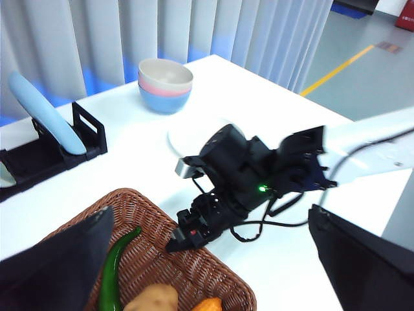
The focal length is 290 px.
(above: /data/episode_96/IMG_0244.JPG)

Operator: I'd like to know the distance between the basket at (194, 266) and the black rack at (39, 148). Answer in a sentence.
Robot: distance from the basket at (194, 266) to the black rack at (39, 148) is roughly 43 centimeters
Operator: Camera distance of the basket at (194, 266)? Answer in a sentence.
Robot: The estimated depth of the basket at (194, 266) from the camera is 47 centimeters.
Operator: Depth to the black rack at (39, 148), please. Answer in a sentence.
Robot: Along the camera's viewing axis, the black rack at (39, 148) is 65 centimeters out.
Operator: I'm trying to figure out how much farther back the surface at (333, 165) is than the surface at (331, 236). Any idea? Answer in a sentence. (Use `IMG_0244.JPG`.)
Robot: The extra depth of the surface at (333, 165) over the surface at (331, 236) is 24 centimeters.
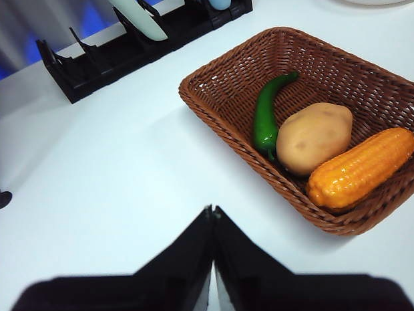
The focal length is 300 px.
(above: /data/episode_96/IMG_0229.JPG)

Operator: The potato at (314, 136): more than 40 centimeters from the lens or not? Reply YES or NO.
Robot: NO
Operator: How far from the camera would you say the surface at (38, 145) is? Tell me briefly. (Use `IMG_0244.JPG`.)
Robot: The depth of the surface at (38, 145) is 65 centimeters.
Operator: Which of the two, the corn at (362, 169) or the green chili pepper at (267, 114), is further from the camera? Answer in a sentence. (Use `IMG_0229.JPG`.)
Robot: Of the corn at (362, 169) and the green chili pepper at (267, 114), the one farther from the camera is the green chili pepper.
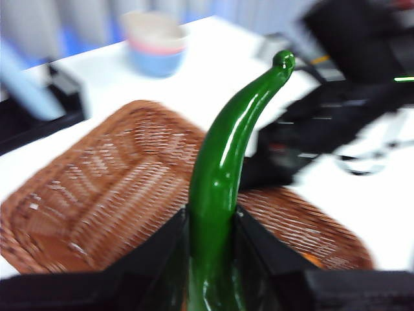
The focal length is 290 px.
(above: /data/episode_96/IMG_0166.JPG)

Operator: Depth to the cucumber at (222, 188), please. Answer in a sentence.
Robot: Looking through the camera, the cucumber at (222, 188) is about 11 centimeters away.
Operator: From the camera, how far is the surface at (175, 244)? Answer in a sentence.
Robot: Measured from the camera, the surface at (175, 244) is 10 centimeters away.
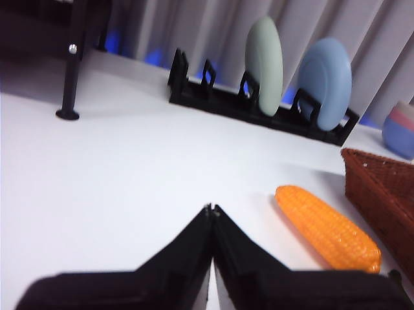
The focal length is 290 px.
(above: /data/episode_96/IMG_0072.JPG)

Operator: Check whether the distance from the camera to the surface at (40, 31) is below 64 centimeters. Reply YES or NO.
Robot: YES
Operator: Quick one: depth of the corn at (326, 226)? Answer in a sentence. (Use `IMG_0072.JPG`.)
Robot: The camera's distance to the corn at (326, 226) comes out to 30 centimeters.
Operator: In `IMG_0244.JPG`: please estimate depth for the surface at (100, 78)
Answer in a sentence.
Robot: The surface at (100, 78) lies at roughly 89 centimeters from the camera.
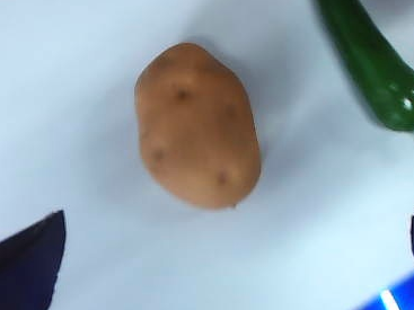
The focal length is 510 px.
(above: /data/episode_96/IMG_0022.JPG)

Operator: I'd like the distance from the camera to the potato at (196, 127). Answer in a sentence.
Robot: The distance from the camera to the potato at (196, 127) is 25 centimeters.
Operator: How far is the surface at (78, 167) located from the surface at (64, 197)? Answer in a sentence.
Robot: The surface at (78, 167) and the surface at (64, 197) sit about 2 centimeters from each other.
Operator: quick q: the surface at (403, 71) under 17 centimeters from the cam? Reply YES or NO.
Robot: NO
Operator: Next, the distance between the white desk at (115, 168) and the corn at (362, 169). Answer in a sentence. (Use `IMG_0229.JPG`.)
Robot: Going straight from the white desk at (115, 168) to the corn at (362, 169) covers 32 centimeters.
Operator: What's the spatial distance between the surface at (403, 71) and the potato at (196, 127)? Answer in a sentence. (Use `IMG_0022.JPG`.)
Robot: Going straight from the surface at (403, 71) to the potato at (196, 127) covers 11 centimeters.
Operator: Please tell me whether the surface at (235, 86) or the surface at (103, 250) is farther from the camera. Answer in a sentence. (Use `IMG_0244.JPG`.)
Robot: Of the surface at (235, 86) and the surface at (103, 250), the one with the larger depth is the surface at (235, 86).
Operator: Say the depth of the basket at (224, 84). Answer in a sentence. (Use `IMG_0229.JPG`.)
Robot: The z-distance from the camera to the basket at (224, 84) is 44 centimeters.
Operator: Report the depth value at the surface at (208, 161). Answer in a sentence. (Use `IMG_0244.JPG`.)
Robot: Seen from the camera, the surface at (208, 161) lies at a depth of 39 centimeters.
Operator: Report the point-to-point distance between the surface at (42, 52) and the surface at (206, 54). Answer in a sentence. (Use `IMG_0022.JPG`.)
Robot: The Euclidean distance from the surface at (42, 52) to the surface at (206, 54) measures 12 centimeters.
